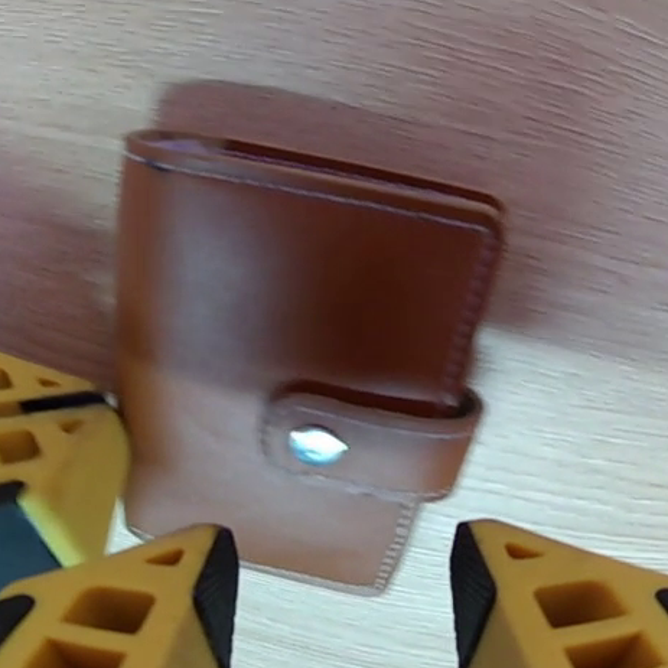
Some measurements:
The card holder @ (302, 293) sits 4.6 cm from the gripper's fingertips.
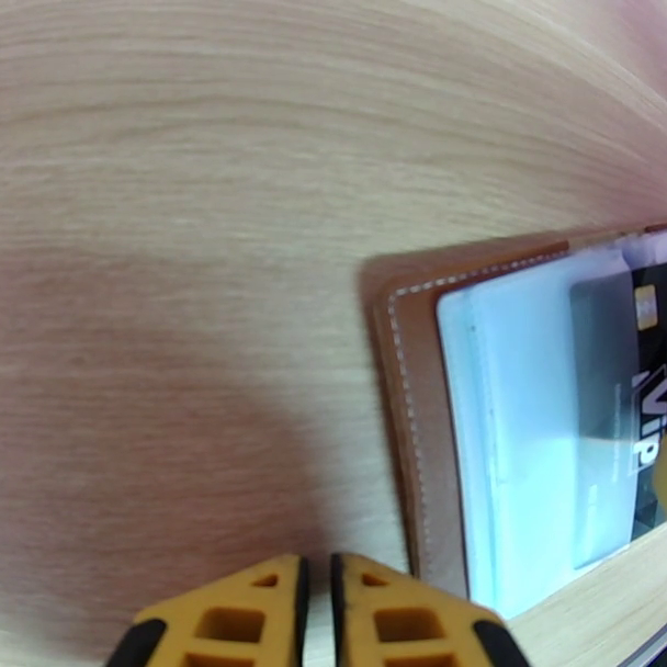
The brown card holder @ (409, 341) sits 5.2 cm from the gripper's fingertips.
